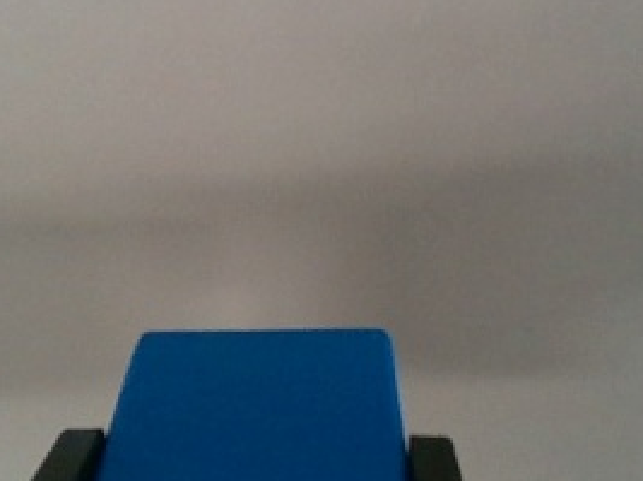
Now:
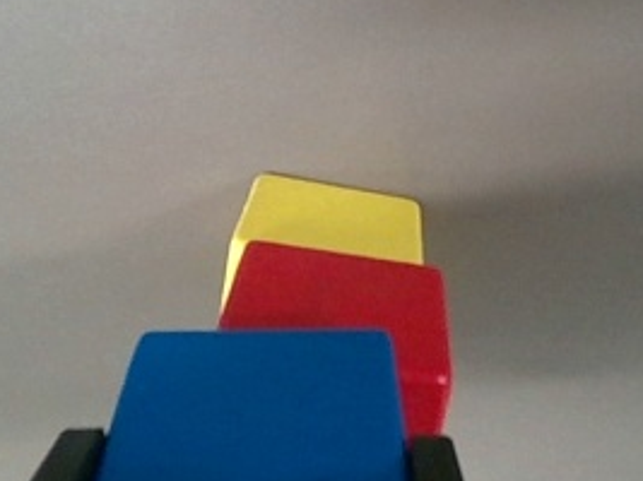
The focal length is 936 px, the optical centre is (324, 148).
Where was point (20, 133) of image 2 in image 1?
out of view
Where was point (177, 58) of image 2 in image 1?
out of view
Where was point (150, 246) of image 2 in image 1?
out of view
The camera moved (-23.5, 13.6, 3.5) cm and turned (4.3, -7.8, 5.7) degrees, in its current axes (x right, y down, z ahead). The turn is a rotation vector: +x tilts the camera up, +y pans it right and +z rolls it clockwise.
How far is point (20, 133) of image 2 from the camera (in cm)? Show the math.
Same point in image 1: out of view, so can't triangulate
Depth ≈ 27.6 cm
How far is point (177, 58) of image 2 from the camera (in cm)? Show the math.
Same point in image 1: out of view, so can't triangulate
Depth ≈ 26.5 cm
